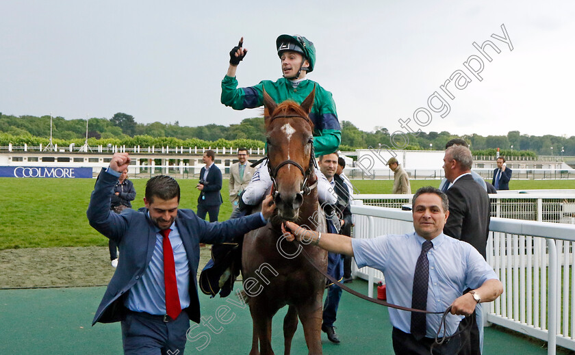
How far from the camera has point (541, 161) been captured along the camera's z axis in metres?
64.6

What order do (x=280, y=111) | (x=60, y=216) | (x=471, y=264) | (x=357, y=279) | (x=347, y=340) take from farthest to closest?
(x=60, y=216) → (x=357, y=279) → (x=347, y=340) → (x=280, y=111) → (x=471, y=264)

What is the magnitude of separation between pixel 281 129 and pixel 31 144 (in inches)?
3167

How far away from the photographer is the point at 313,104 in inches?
137

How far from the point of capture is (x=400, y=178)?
10109mm

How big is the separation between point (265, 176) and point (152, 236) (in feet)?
3.07

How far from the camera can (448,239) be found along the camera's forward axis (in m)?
2.49

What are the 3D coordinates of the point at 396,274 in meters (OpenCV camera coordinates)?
(0.56, 0.50, 2.52)

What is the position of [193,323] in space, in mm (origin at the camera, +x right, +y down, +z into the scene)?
(-935, 1455, 4852)

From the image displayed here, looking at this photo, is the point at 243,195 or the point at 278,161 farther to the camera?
the point at 243,195

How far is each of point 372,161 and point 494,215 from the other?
112 inches

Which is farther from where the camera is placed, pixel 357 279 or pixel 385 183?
pixel 385 183

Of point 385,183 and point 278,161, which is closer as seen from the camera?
point 278,161

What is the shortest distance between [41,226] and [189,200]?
6.29 meters

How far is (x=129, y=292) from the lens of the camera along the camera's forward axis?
2.58 meters

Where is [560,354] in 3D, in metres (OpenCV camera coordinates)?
(2.18, 1.42, 3.91)

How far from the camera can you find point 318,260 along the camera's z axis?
10.2 feet

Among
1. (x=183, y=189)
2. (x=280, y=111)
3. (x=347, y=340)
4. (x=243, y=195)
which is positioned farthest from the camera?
(x=183, y=189)

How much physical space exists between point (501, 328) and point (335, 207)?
2.40 meters

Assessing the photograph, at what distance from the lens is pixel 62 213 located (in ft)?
47.8

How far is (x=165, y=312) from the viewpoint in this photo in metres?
2.58

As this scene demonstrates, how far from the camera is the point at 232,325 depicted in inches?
199

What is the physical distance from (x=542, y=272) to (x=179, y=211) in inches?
112
